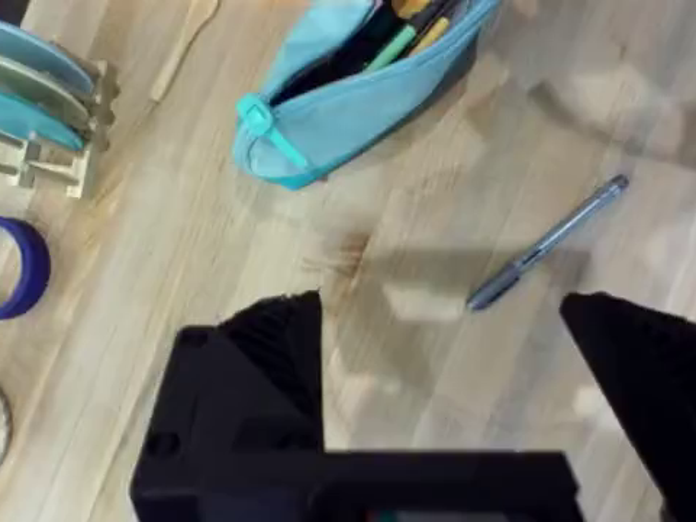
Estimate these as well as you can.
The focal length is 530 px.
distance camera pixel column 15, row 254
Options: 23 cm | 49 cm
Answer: 49 cm
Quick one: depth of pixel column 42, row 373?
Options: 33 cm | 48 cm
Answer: 48 cm
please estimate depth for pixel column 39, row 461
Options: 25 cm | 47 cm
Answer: 47 cm
